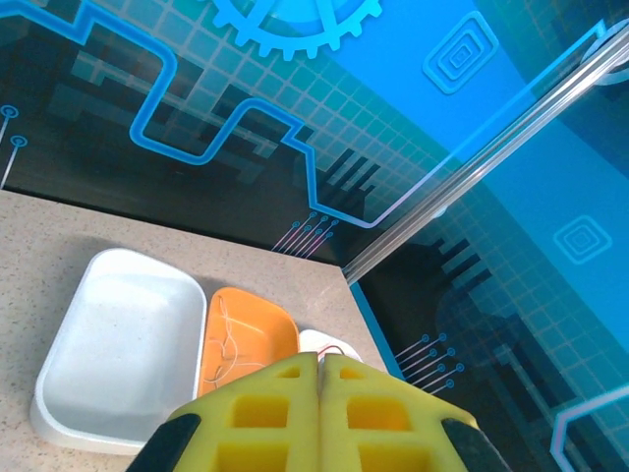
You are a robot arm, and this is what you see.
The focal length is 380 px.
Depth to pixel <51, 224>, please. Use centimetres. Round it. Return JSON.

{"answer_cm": 54}

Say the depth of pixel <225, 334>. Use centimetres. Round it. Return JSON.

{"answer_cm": 62}

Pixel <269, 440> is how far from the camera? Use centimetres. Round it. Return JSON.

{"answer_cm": 6}

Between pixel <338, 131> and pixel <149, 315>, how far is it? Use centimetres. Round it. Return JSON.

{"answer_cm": 43}

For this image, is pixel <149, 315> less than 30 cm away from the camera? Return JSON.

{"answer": false}

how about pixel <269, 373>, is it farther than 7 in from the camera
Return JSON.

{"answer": false}

